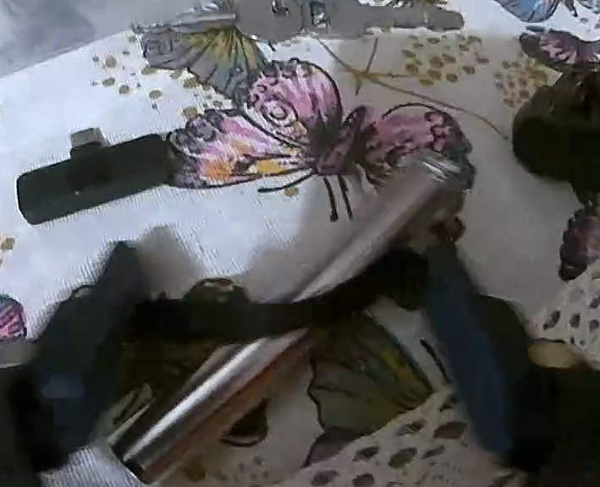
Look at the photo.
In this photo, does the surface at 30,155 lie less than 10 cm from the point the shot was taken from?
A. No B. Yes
A

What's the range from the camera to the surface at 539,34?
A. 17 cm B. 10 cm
A

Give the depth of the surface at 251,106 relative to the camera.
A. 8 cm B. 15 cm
B

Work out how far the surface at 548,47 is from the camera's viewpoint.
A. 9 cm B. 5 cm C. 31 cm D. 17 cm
D

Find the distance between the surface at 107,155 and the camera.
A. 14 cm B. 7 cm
A

